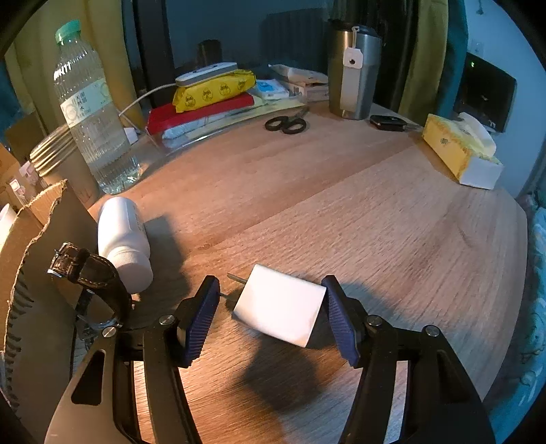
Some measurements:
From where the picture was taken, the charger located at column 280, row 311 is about 4.0 inches away.
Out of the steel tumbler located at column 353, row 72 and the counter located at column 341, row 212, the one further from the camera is the steel tumbler.
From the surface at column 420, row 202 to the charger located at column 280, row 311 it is 6.9 inches.
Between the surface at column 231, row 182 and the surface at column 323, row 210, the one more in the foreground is the surface at column 323, row 210.
